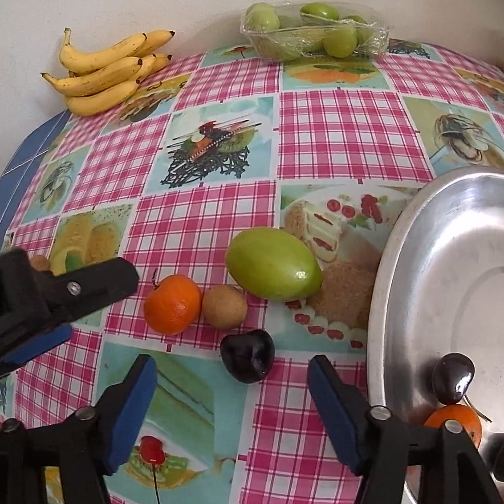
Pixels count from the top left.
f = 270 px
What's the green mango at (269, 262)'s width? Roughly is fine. approx. 38 millimetres
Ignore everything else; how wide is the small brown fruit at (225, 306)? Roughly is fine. approx. 26 millimetres
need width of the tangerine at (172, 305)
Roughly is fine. approx. 33 millimetres
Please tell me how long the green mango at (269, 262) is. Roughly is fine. approx. 55 millimetres
